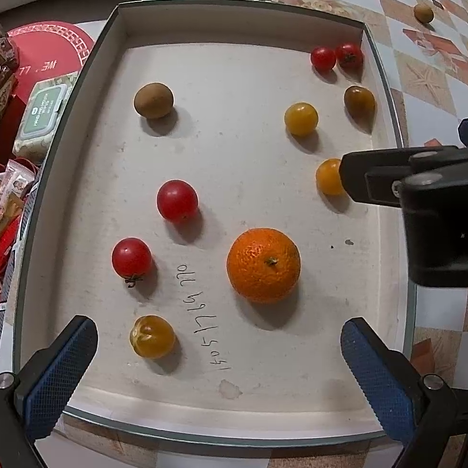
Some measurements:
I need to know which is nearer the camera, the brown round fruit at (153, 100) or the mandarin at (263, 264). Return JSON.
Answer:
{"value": "mandarin"}
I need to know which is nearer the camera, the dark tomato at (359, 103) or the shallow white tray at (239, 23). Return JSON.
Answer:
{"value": "dark tomato"}
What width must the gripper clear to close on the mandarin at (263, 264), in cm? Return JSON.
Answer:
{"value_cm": 3.6}
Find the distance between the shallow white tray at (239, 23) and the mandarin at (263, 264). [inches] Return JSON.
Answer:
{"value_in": 7.9}
